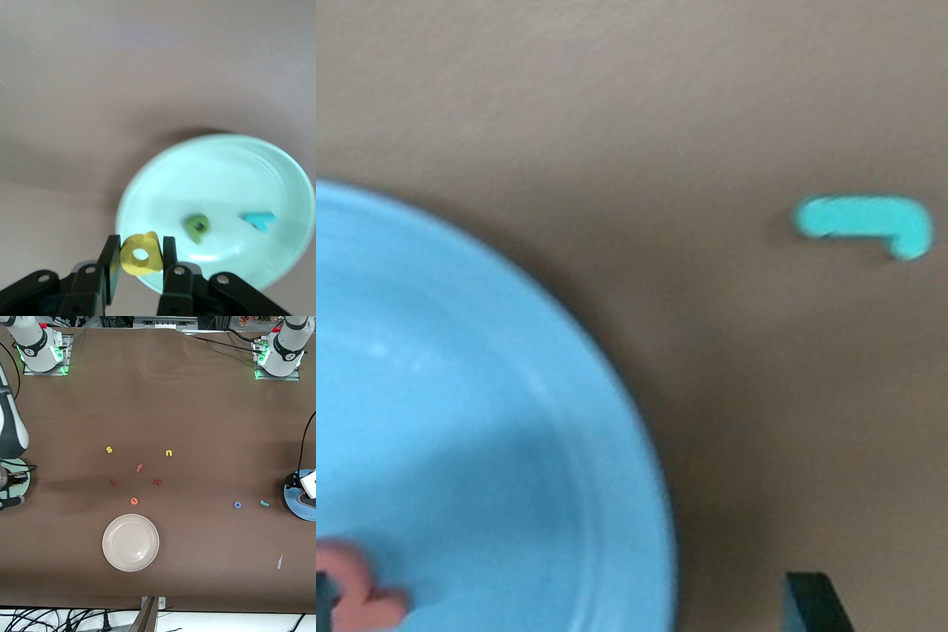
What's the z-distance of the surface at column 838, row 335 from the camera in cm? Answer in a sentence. The photo places the surface at column 838, row 335 at a depth of 24.2 cm.
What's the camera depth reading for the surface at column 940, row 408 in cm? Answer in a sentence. From the lens, the surface at column 940, row 408 is about 24.8 cm away.
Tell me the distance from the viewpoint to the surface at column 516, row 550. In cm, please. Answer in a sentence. The surface at column 516, row 550 sits 24.0 cm from the camera.
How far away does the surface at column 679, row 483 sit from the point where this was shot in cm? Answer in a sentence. In this image, the depth of the surface at column 679, row 483 is roughly 24.8 cm.
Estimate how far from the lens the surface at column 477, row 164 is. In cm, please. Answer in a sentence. The photo places the surface at column 477, row 164 at a depth of 22.6 cm.
